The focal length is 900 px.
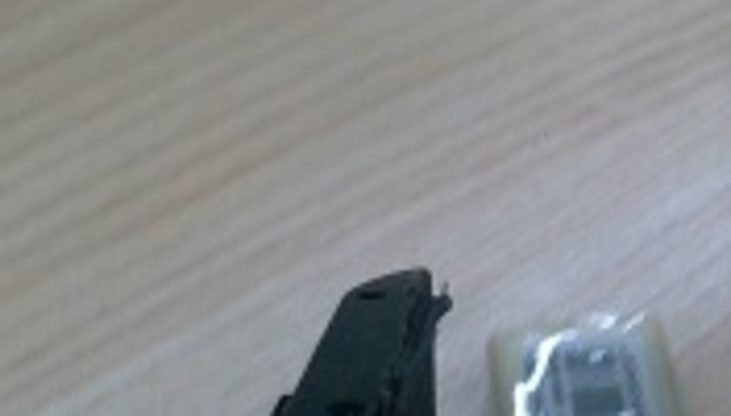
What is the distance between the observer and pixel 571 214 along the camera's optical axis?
0.138 meters

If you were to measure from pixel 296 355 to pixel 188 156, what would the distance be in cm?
4.3

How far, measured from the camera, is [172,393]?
0.128 m

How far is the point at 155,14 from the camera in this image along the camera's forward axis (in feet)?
0.579

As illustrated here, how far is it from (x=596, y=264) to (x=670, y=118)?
1.28 inches

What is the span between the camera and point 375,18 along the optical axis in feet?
0.555

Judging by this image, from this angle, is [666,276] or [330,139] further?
[330,139]

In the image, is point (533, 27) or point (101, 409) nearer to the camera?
point (101, 409)

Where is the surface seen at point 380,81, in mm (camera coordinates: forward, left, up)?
(159, -3, 22)

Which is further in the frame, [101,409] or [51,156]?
[51,156]

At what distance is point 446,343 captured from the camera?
127mm

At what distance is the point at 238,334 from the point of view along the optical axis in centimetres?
13.2

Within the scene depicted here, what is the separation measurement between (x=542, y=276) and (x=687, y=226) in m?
0.024

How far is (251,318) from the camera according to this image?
0.134 metres

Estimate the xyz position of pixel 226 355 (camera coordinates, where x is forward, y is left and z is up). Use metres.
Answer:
(0.130, 0.019, -0.021)

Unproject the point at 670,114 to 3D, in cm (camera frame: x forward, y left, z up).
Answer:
(14.8, -5.1, 1.6)

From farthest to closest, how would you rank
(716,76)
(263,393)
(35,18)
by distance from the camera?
(35,18) > (716,76) > (263,393)

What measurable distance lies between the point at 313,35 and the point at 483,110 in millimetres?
36

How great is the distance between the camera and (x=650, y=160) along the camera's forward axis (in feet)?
0.466

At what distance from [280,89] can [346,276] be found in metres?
0.041

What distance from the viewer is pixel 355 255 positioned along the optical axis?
138 millimetres

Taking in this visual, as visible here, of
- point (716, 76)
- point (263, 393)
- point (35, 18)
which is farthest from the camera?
point (35, 18)
